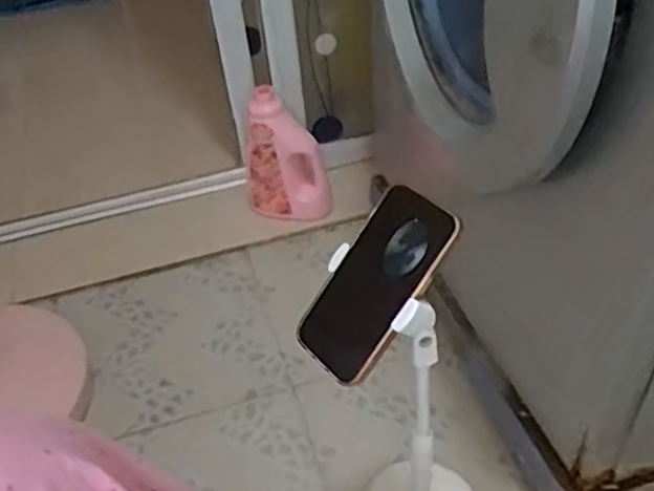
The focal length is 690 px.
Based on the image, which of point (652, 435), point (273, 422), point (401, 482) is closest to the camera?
point (652, 435)

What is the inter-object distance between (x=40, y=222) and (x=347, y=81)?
0.584 metres

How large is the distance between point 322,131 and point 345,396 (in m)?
0.527

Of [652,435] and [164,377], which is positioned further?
[164,377]

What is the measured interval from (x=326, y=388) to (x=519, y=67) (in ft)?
1.664

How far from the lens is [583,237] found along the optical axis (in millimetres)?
539

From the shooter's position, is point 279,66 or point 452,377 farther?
point 279,66

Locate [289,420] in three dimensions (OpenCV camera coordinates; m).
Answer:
(-0.046, 0.214, 0.845)

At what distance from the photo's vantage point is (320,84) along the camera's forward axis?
1127mm

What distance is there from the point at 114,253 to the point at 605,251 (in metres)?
0.900

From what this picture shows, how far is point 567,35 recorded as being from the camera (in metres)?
0.411

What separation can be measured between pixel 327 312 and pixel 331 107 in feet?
1.461

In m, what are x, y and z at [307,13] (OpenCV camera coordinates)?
(-0.029, -0.349, 1.035)

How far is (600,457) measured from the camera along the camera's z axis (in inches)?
24.91

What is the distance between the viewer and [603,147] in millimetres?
489

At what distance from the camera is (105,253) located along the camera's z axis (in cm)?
120.1

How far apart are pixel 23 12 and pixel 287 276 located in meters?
1.259

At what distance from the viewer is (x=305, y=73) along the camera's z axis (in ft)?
3.576

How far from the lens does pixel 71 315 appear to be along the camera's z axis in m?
1.018

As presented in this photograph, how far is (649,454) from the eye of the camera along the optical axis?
644 mm

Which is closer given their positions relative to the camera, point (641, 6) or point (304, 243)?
point (641, 6)

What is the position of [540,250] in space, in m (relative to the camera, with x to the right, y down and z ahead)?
(0.183, 0.004, 0.590)

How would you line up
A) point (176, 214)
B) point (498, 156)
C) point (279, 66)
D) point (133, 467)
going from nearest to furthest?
point (133, 467), point (498, 156), point (279, 66), point (176, 214)
